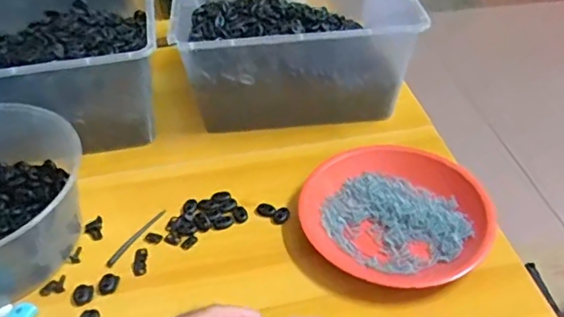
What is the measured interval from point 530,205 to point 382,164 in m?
0.913

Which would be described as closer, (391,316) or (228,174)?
(391,316)

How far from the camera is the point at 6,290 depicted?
52.9 cm

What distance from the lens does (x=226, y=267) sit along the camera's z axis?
1.865ft

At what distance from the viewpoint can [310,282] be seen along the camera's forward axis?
1.799 feet

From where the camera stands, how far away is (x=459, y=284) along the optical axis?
535mm

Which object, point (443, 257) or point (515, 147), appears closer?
point (443, 257)

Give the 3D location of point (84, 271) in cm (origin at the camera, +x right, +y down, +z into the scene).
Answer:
(-19.9, 11.4, 55.9)

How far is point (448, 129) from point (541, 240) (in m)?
0.364

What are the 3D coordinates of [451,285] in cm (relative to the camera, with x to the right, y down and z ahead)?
(16.2, 12.1, 53.4)

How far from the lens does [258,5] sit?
2.654 ft

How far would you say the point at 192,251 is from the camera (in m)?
0.580

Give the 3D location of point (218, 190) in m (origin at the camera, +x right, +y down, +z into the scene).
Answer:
(-0.073, 0.037, 0.646)

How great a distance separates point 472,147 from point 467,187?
937 mm

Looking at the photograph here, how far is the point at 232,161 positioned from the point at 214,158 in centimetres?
2.6

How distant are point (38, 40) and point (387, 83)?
0.479m

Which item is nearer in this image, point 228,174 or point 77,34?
point 228,174

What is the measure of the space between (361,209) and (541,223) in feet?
3.178

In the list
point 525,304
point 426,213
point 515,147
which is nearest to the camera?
point 525,304

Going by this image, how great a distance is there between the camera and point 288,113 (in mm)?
746

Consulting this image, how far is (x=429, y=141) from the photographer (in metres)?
0.707

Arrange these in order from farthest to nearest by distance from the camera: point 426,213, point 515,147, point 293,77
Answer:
point 515,147, point 293,77, point 426,213

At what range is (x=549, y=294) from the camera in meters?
0.819
